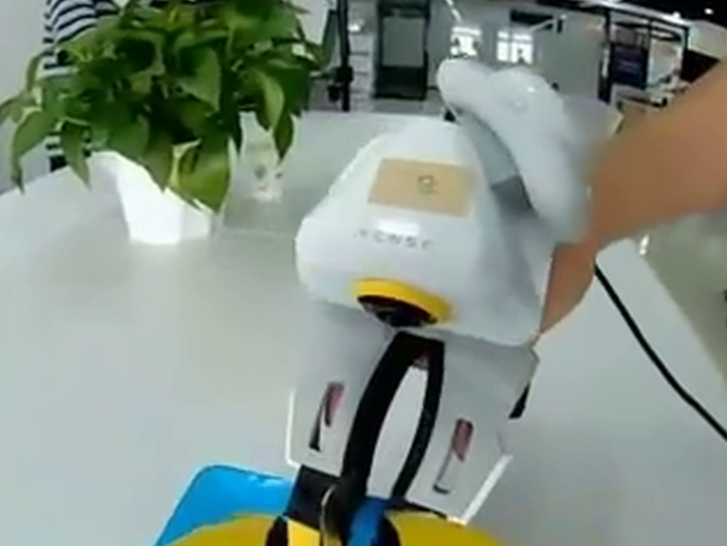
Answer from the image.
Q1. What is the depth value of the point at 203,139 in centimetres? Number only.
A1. 47.6

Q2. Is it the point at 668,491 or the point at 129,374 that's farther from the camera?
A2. point at 129,374

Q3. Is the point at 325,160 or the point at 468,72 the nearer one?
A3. point at 468,72

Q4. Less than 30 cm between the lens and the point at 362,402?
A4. yes

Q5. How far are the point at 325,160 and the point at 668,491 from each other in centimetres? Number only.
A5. 86.7

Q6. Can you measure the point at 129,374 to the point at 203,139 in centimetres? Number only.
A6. 25.6

